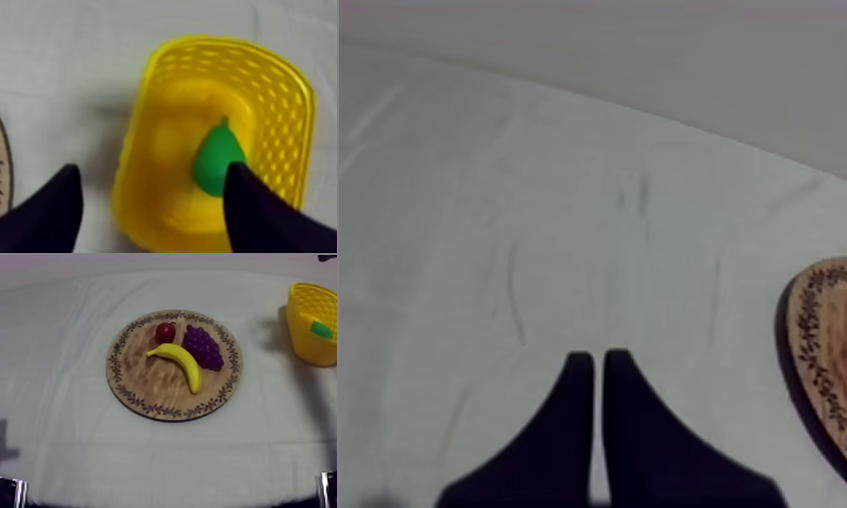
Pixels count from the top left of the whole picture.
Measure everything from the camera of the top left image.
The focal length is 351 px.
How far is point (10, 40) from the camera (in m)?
0.414
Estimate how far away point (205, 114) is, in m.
0.427
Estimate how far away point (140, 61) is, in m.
0.429
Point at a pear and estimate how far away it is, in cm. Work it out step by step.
Location: (216, 157)
Edge pixels: (199, 187), (234, 136)
Span in the image = sqrt((234 - 199)^2 + (187 - 136)^2) = 62 px
True span: about 7.0 cm
Depth = focal length * true span / span in the image = 351 * 7.0 / 62 = 39.6 cm
